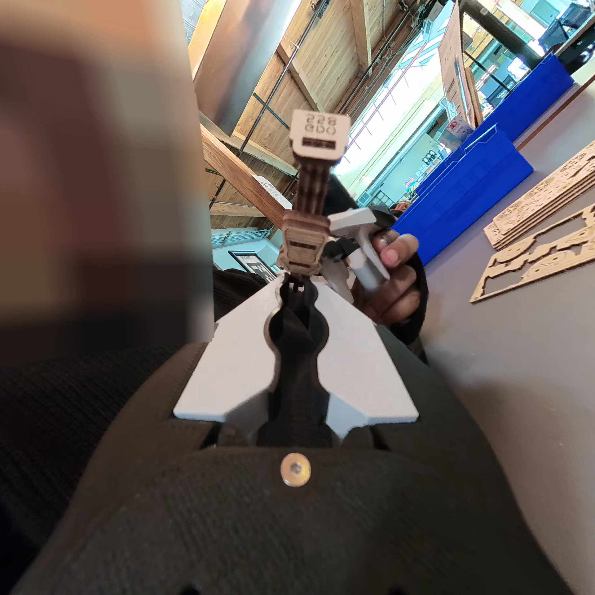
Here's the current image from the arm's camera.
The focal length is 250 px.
1. Given the spot at pixel (523, 15) and the spot at pixel (576, 220), return the one farther from the camera.
the spot at pixel (523, 15)
2. Estimate the camera's range to the spot at pixel (558, 176).
roughly 30.1 centimetres
3. Tell me the depth offset from the spot at pixel (557, 328) to the spot at pixel (320, 436).
roughly 5.9 centimetres
4. Compute the depth of the spot at pixel (415, 45) in camera coordinates.
roughly 495.7 centimetres
5. Report the depth value at the spot at pixel (221, 6).
roughly 190.6 centimetres
